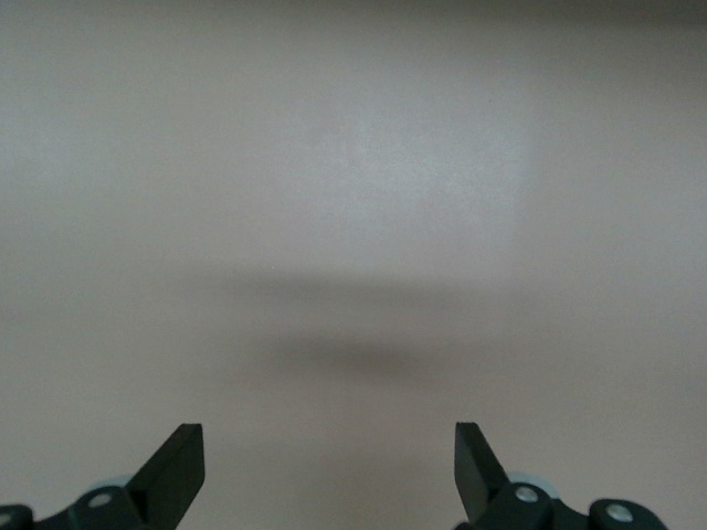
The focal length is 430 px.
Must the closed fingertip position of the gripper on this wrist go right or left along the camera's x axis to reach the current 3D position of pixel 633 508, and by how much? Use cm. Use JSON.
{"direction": "right", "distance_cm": 7.2}

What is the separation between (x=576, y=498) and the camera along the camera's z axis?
1.691 feet

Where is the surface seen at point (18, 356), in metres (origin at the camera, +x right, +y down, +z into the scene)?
(-0.425, 0.108, 0.532)

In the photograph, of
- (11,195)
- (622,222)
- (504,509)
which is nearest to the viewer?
(504,509)

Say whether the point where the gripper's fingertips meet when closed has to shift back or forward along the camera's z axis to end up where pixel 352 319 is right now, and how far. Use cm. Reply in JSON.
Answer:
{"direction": "forward", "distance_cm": 34.2}

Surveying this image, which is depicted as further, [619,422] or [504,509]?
[619,422]

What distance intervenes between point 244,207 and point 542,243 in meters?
0.345

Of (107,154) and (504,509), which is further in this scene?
(107,154)

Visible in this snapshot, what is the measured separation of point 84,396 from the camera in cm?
53.4

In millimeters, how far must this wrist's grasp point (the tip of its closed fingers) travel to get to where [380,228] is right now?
349

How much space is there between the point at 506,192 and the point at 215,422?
44.3 cm

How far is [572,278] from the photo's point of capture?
48.9 cm

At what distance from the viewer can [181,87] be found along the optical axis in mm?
487

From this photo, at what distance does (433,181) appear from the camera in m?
0.485

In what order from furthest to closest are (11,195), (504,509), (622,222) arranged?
(11,195) > (622,222) > (504,509)

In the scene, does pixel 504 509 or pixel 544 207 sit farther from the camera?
pixel 544 207

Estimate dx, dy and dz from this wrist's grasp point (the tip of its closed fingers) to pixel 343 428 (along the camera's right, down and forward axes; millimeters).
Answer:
(-7, 132, 357)

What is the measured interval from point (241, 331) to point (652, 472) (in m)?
0.520

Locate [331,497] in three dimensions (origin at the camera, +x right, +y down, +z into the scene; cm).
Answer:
(-3.1, 28.4, 53.1)

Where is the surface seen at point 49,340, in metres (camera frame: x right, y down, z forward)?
(-0.383, 0.088, 0.528)

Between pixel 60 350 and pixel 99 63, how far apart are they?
1.144ft

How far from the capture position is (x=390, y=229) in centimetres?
49.3

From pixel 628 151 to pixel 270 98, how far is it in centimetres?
40.4

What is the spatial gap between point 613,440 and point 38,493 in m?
0.725

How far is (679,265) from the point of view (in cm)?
48.1

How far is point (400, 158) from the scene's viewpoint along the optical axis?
19.04 inches

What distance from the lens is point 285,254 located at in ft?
1.647
